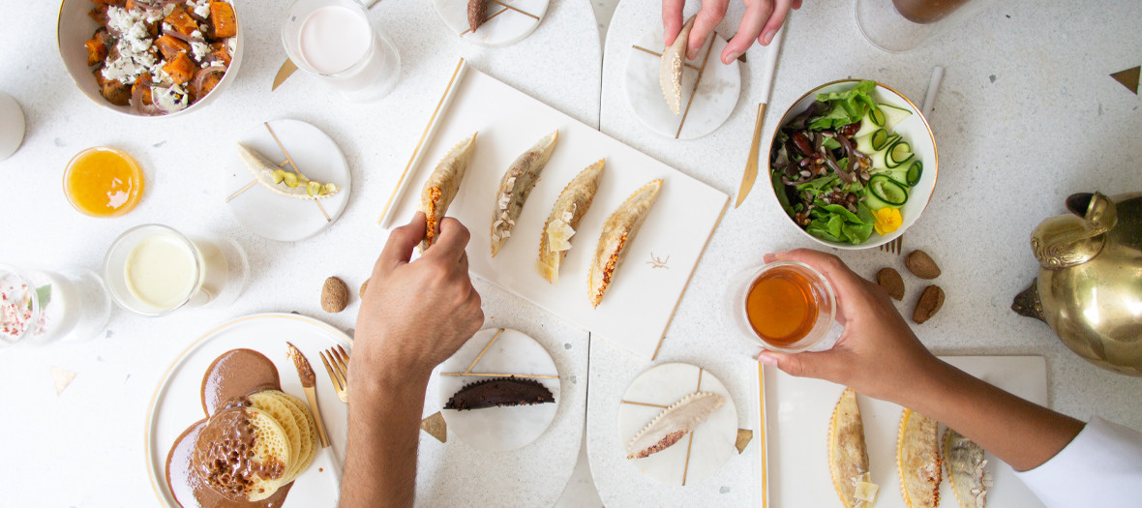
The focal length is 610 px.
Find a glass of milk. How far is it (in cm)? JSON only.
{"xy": [172, 271], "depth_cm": 53.2}
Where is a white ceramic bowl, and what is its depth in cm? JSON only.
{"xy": [906, 129], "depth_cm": 51.6}
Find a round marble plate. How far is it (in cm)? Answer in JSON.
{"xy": [279, 205], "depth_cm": 55.3}
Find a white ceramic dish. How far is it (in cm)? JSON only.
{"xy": [573, 152], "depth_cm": 56.2}
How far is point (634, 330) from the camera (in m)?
0.552
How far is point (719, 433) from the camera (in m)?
0.542
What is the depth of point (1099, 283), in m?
0.481
